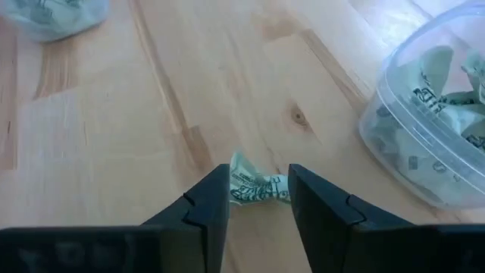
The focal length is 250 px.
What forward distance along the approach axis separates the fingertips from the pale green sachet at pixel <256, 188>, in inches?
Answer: The along-axis distance from the fingertips to the pale green sachet at pixel <256, 188> works out to 0.6 in.
